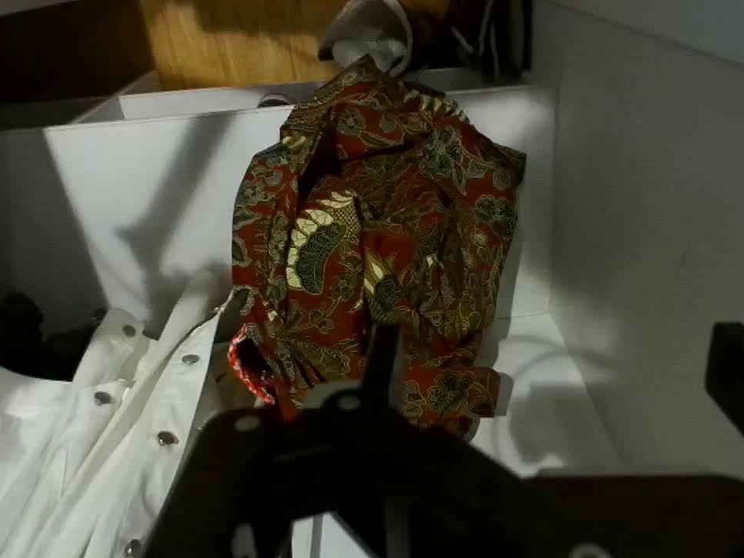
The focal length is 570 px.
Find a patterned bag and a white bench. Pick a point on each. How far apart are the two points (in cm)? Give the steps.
Patterned bag: pixel (413, 256), depth ≈ 64.8 cm
White bench: pixel (158, 185), depth ≈ 80.2 cm
Gap across the image ≈ 38.4 cm
Depth gap = 80.2 - 64.8 = 15.4 cm
Total distance = √(gap across the image² + depth gap²) = √(38.4² + 15.4²) = 41.4 cm
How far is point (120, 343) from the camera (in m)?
0.699
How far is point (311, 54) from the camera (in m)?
1.171
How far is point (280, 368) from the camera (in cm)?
62.4
